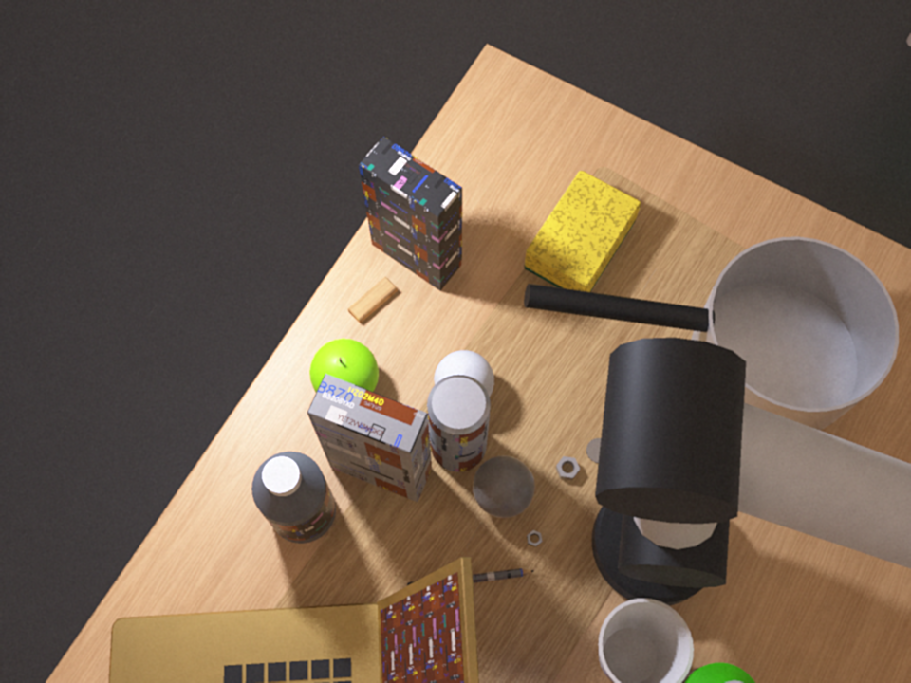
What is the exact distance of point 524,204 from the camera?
112.0 centimetres

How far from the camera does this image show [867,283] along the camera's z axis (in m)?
0.997

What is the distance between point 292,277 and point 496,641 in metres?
1.014

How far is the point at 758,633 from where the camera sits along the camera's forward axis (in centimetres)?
96.4

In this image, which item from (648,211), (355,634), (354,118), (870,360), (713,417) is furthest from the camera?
(354,118)

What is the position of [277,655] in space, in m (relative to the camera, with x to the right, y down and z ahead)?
(-0.156, 0.275, 0.945)

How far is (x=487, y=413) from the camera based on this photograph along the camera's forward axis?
0.900 m

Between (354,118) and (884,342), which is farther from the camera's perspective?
(354,118)

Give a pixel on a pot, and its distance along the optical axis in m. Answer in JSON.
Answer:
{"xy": [777, 323], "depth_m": 1.066}

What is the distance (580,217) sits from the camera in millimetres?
1068

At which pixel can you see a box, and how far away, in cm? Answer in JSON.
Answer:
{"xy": [372, 436], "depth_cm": 84.7}

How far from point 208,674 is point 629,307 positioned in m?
0.490

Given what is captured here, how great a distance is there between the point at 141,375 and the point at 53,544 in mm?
301

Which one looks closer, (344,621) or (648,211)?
(344,621)

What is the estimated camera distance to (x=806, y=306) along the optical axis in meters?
1.073

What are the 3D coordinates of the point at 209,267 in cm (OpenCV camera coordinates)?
(-42.3, -12.8, 185.4)

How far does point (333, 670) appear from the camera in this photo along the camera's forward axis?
3.082 ft

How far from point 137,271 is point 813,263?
1.210m

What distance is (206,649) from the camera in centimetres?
94.7
